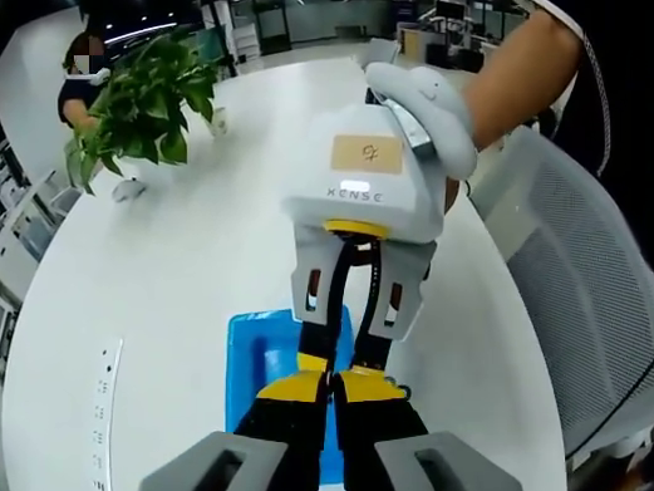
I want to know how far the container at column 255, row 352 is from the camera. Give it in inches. 11 inches
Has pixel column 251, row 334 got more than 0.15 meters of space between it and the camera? Yes
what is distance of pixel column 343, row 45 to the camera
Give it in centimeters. 454 centimeters
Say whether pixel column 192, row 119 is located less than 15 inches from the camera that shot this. No
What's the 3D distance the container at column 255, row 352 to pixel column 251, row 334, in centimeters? 2 centimeters
